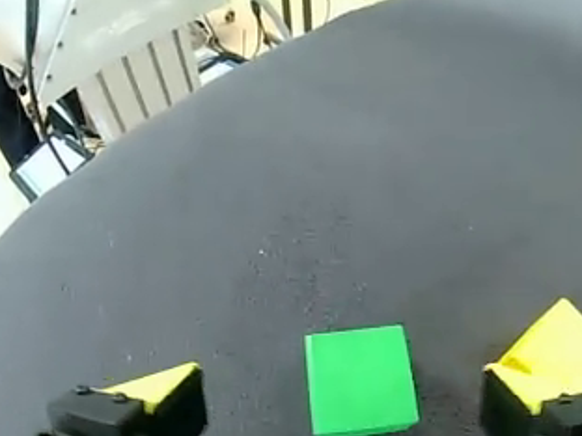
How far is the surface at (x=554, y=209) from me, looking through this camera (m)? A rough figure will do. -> ~0.16 meters.
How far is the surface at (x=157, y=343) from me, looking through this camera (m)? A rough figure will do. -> ~0.15 meters.
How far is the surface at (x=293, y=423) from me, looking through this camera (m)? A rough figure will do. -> ~0.12 meters.
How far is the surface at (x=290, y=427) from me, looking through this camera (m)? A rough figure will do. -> ~0.12 meters.
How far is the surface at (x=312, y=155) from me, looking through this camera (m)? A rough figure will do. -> ~0.20 meters.
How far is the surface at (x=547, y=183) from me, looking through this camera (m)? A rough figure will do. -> ~0.17 meters.
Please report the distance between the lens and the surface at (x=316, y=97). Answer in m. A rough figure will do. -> ~0.23 meters.
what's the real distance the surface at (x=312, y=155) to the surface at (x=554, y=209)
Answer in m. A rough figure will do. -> ~0.13 meters.
